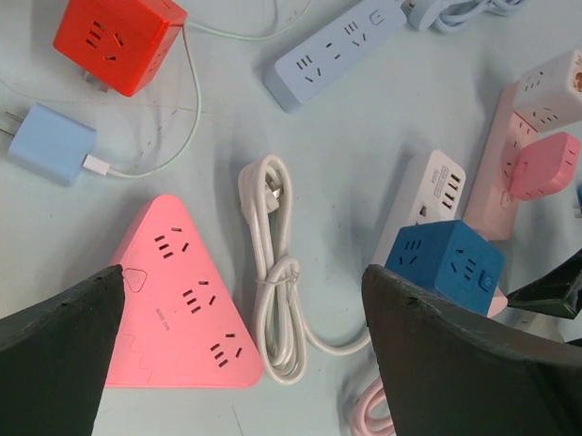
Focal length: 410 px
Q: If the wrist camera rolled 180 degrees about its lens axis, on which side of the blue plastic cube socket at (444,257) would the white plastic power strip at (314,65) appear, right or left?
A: right
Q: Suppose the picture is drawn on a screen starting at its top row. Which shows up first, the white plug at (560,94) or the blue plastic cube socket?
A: the white plug
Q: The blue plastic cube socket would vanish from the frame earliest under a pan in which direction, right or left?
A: left
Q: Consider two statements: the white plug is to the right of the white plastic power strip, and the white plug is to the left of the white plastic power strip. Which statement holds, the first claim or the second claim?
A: the first claim
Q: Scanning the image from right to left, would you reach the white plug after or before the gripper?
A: before
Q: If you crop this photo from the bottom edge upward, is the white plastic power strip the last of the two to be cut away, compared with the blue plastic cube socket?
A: yes
